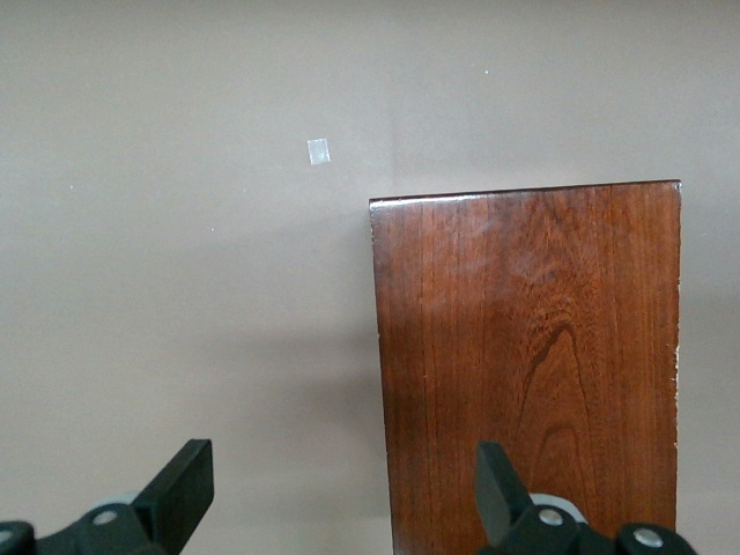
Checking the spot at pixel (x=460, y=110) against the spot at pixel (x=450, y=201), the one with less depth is the spot at pixel (x=450, y=201).
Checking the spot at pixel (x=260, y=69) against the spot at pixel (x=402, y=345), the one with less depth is the spot at pixel (x=402, y=345).
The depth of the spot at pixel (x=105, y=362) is 23.0 inches.
